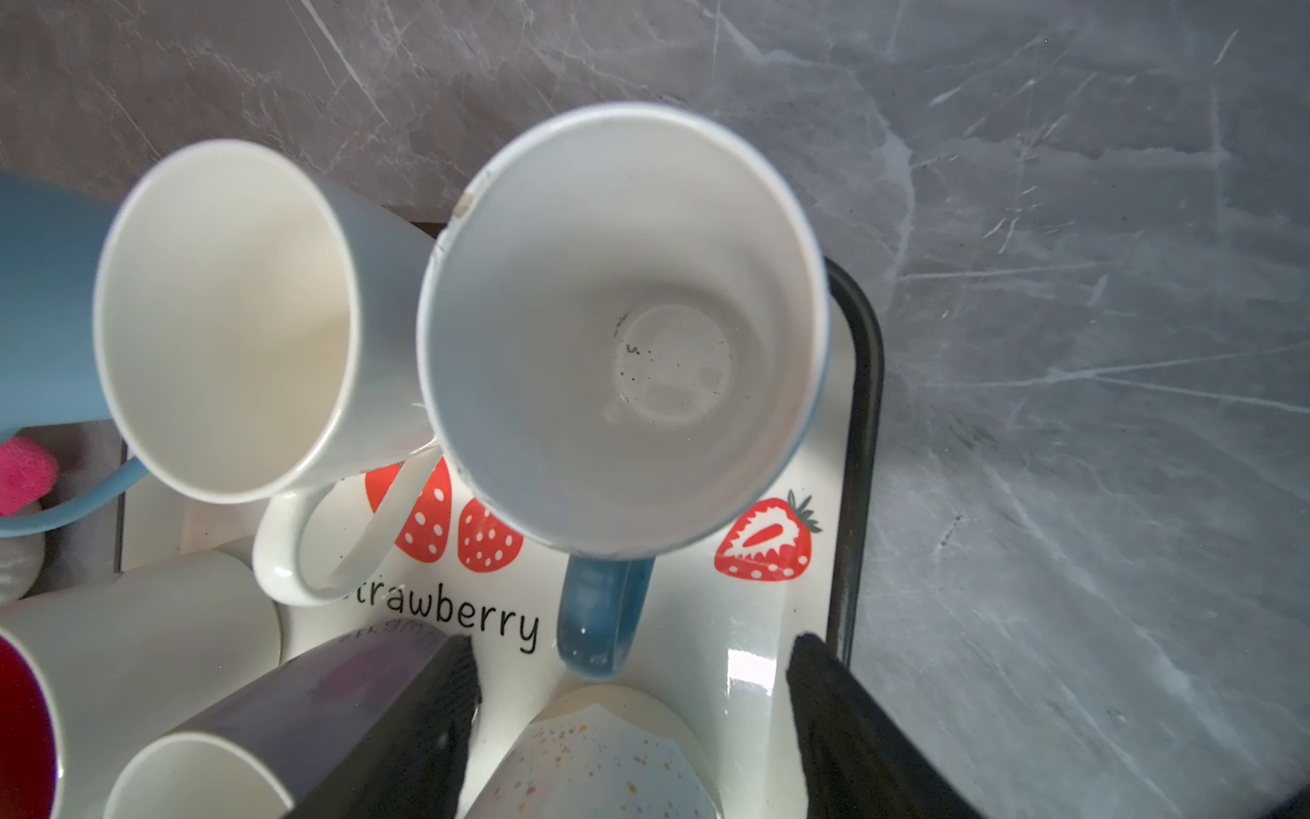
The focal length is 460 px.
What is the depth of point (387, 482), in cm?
22.1
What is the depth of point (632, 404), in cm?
18.8
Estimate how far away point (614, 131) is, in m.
0.090
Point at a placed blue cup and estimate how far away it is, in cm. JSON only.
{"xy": [652, 399], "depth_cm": 18.6}
